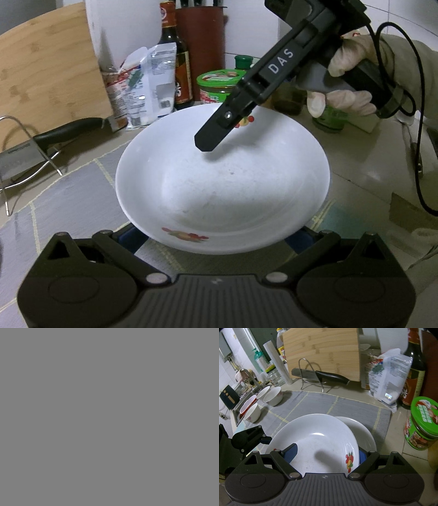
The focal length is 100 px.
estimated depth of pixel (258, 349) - 0.644 m
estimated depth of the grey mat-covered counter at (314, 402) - 0.361 m
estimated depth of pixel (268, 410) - 0.451 m
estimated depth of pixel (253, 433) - 0.185 m
